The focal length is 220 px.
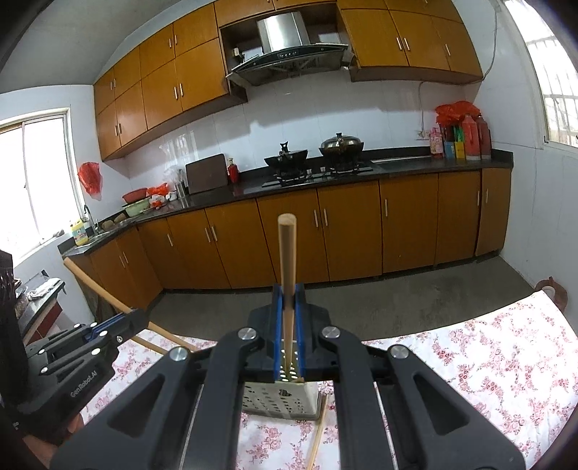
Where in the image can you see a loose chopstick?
(318, 430)

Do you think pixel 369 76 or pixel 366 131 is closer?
pixel 369 76

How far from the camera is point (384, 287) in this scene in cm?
142.3

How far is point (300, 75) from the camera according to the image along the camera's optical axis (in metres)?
1.47

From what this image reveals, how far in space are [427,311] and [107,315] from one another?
2338mm

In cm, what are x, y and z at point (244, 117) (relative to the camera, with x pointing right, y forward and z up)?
(-37.8, 170.5, 102.7)

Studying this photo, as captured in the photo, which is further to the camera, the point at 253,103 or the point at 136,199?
the point at 136,199

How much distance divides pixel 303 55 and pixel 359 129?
0.77 m

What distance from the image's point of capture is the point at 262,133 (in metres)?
1.74

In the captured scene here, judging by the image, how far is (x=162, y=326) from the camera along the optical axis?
1441 mm

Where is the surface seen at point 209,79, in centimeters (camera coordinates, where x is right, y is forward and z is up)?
(-57.8, 126.0, 114.6)

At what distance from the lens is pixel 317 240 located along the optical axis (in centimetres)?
143.2

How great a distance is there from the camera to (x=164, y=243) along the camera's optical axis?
1625 mm

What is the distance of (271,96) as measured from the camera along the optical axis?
5.261 ft

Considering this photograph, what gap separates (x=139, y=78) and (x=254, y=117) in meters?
1.21

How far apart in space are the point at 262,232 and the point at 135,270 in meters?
1.17

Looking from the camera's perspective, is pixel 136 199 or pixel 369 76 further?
pixel 136 199

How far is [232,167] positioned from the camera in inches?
71.73
